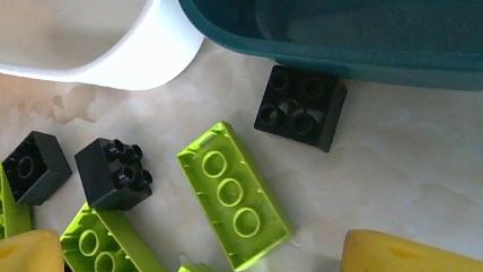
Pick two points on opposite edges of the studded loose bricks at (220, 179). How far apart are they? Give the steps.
Physical size ≈ 6.3 cm
Endpoints: (196, 139), (265, 253)
Size in the image = √((265 - 196)² + (253 - 139)²) = 133 px
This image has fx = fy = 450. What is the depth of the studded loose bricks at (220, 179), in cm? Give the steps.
Depth = focal length × physical size / size in the image = 450 × 6.3 / 133 = 21.3 cm
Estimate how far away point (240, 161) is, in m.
0.213
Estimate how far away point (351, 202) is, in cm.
19.3
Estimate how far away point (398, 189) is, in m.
0.185
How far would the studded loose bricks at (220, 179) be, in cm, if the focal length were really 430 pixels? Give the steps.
Depth = focal length × physical size / size in the image = 430 × 6.3 / 133 = 20.4 cm
